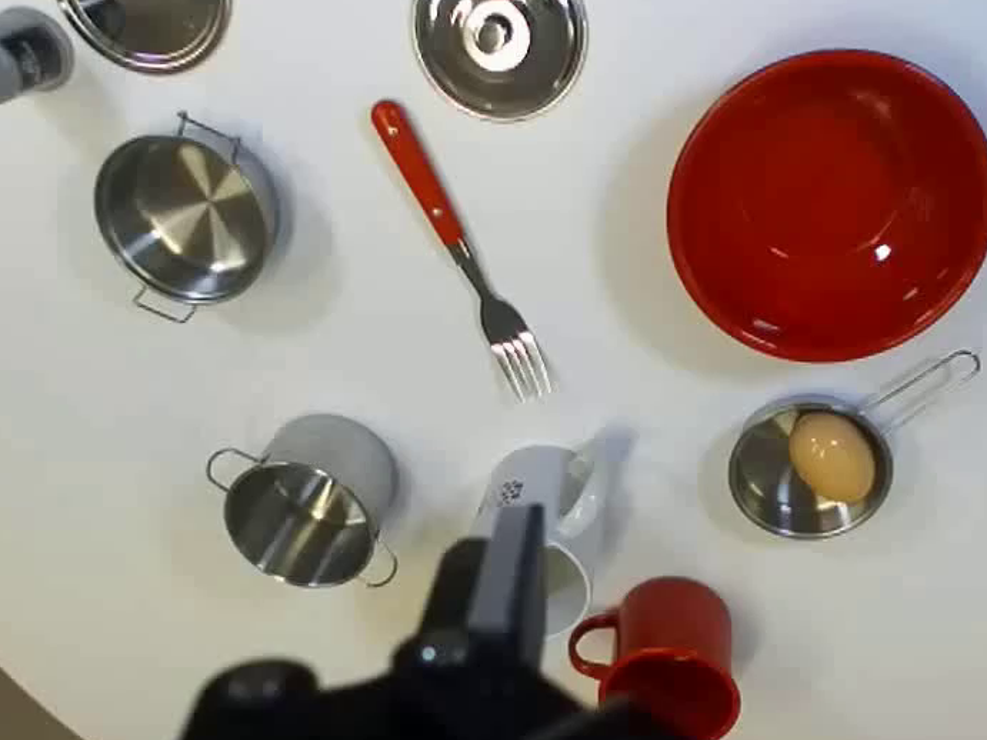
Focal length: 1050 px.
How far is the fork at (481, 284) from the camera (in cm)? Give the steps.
Actual size ≈ 19.4 cm
Endpoints: (386, 100), (539, 397)
Apparent size = √((539 - 386)² + (397 - 100)²) = 334 px
Depth = focal length × actual size / apparent size = 1050 × 19.4 / 334 = 61.0 cm
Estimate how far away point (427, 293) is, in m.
0.631
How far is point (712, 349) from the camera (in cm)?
62.5
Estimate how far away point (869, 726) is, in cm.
75.6
